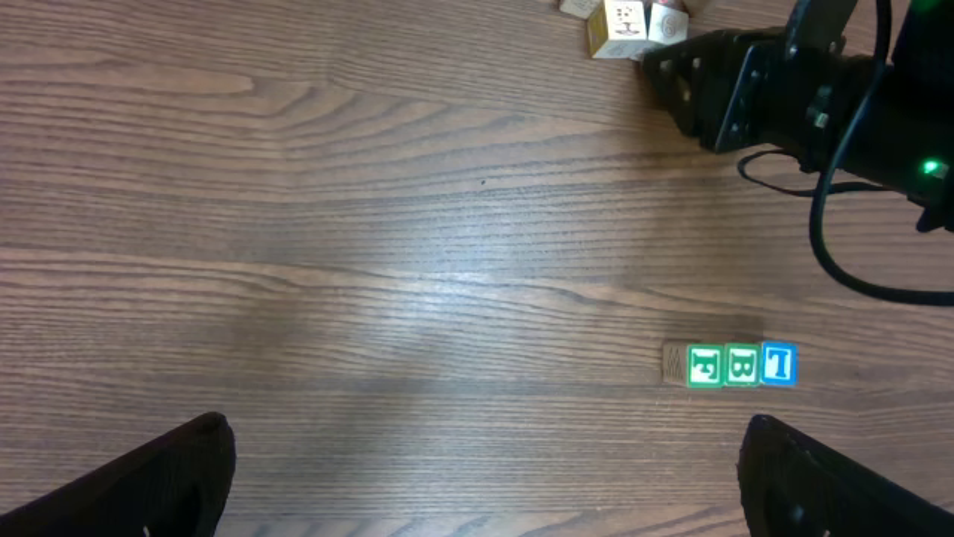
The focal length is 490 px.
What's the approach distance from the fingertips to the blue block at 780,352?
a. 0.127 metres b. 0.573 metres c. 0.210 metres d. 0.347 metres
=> c
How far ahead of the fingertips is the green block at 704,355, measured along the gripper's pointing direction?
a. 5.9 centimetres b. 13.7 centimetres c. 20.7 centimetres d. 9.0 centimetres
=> c
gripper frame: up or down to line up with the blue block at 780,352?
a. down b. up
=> a
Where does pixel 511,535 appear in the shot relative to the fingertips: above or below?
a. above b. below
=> b
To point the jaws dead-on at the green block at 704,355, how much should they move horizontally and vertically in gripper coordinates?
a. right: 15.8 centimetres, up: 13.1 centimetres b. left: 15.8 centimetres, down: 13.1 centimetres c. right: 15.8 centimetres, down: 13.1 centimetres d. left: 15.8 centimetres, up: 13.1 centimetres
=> c
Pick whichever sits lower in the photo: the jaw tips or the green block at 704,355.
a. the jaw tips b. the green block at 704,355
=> a
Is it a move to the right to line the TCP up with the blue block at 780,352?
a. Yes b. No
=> a
